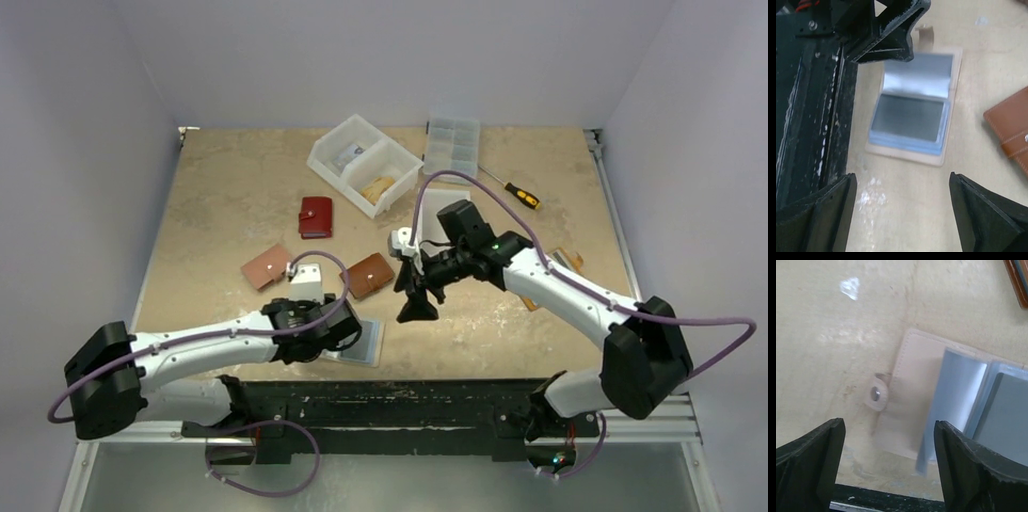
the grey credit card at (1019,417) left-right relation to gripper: Right.
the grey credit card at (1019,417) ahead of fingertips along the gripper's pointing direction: 0.9 inches.
